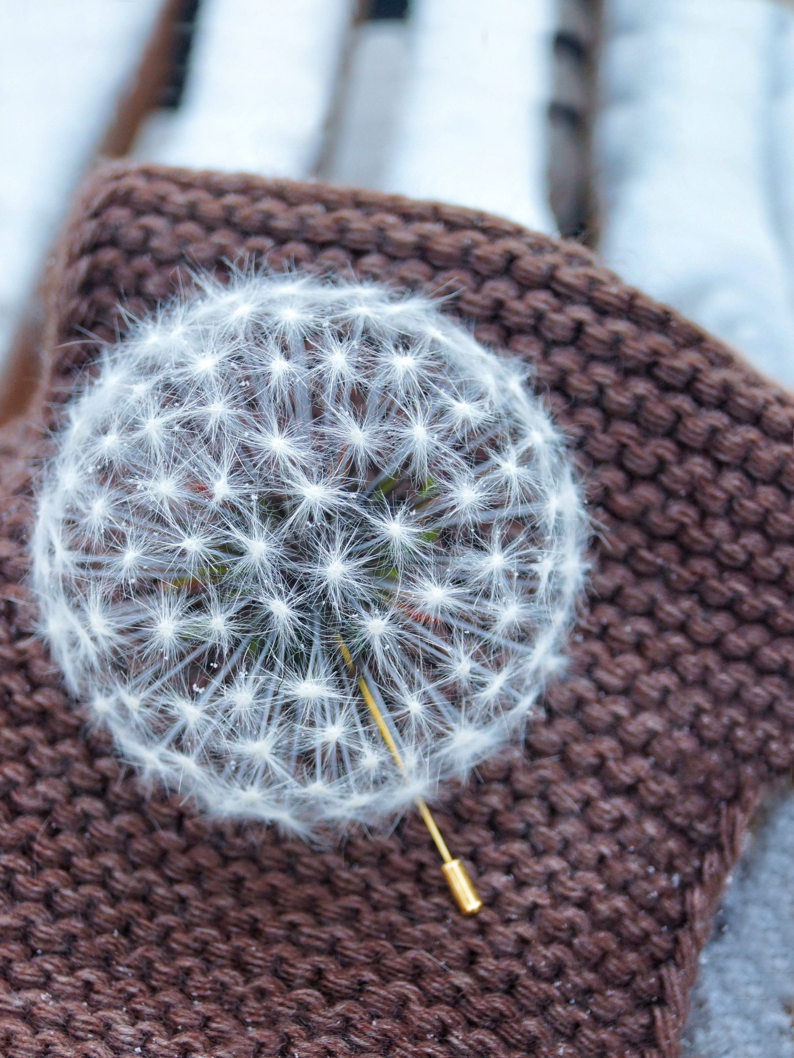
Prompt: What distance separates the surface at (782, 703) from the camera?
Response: around 4.3 inches

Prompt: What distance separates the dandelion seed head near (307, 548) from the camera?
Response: around 3.6 inches

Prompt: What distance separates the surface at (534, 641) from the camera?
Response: around 3.9 inches

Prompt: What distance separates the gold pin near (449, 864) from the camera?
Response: around 3.9 inches

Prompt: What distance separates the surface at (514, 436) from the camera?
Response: around 4.0 inches

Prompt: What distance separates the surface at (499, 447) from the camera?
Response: around 3.9 inches

